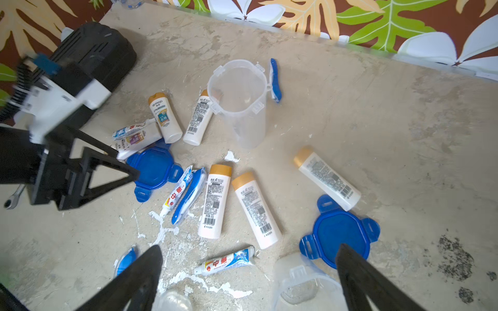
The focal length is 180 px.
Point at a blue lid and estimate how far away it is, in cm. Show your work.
Location: (338, 228)
Opposite edges: (324, 261), (351, 213)
Span in the image = sqrt((351 - 324)^2 + (261 - 213)^2) = 55 px
Physical span ≈ 8.5 cm
Depth = focal length * physical span / span in the image = 180 * 8.5 / 55 = 27.8 cm
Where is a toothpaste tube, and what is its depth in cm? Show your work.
Location: (239, 258)
Opposite edges: (194, 274), (252, 255)
Span in the image = sqrt((252 - 194)^2 + (274 - 255)^2) = 61 px
Physical span ≈ 9.9 cm
Depth = focal length * physical span / span in the image = 180 * 9.9 / 61 = 29.2 cm
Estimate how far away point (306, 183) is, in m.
0.32
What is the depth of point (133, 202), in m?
0.35
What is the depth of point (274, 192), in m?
0.33
